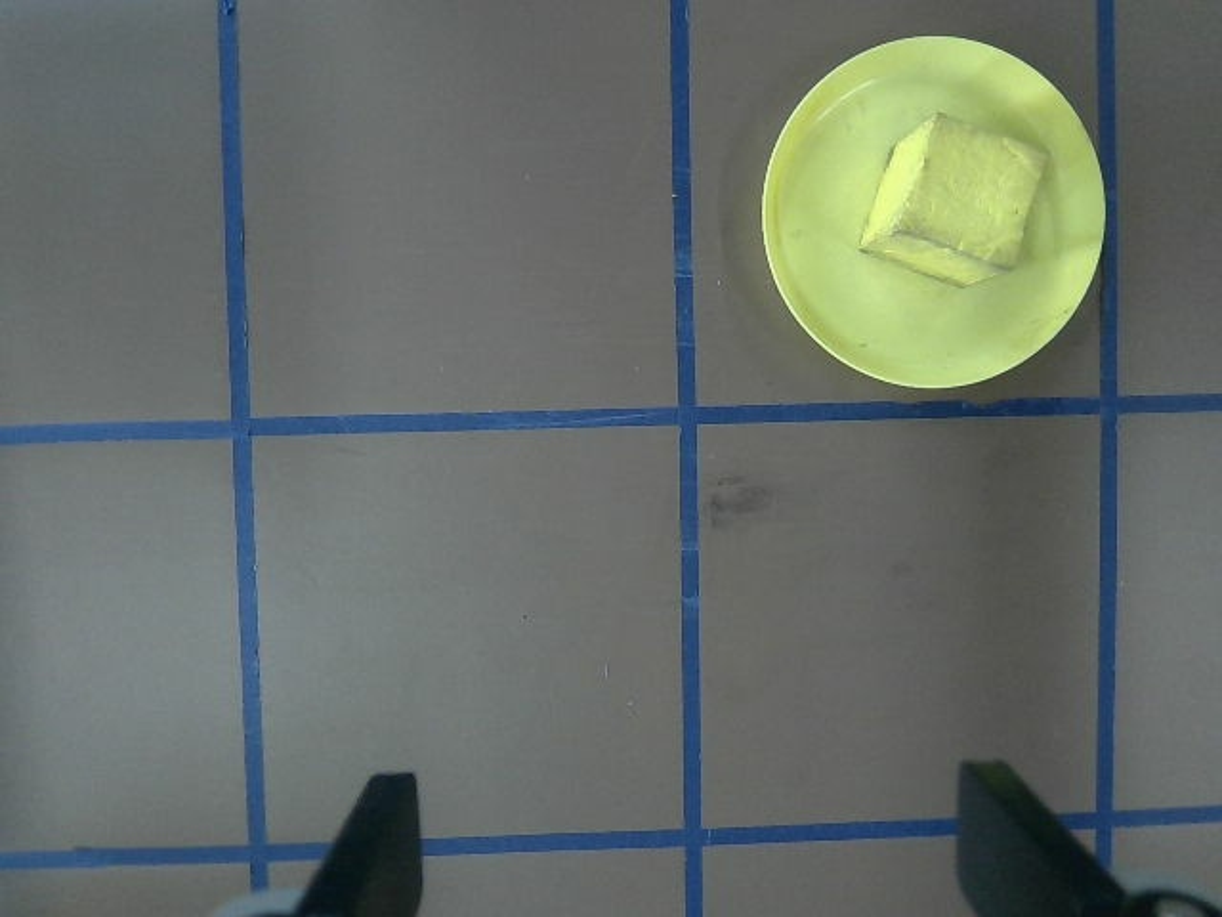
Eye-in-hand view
comparing the yellow plate at column 902, row 325 and the block at column 957, row 190, the one that's actually smaller is the block.
The direction the yellow plate at column 902, row 325 must move sideways to be horizontally centred in the image is left.
Shifting the block at column 957, row 190 onto where the yellow plate at column 902, row 325 is means going, along the camera's axes, 0.6 centimeters to the left, 5.5 centimeters down and 6.4 centimeters forward.
